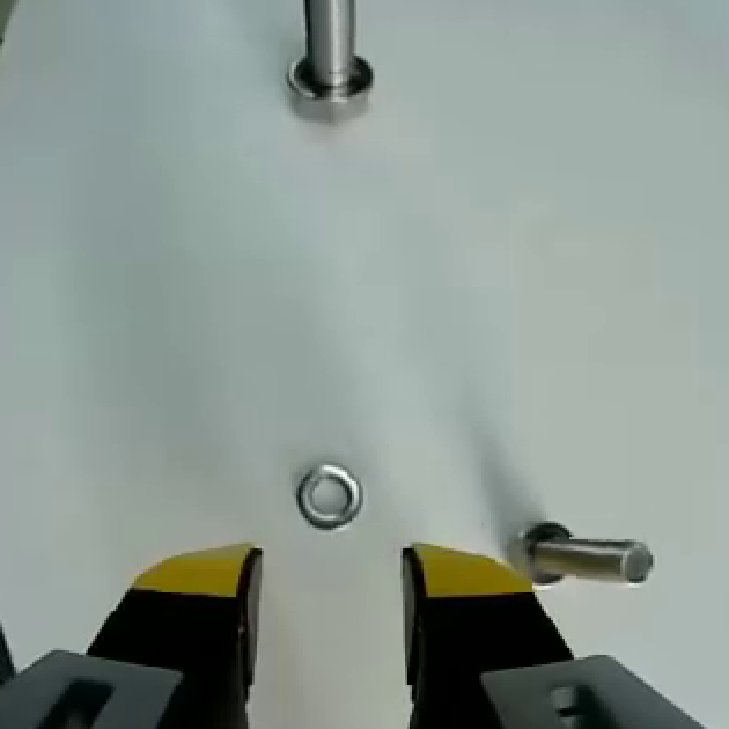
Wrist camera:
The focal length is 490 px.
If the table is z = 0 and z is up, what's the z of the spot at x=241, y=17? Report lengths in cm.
It's 0.0 centimetres up.

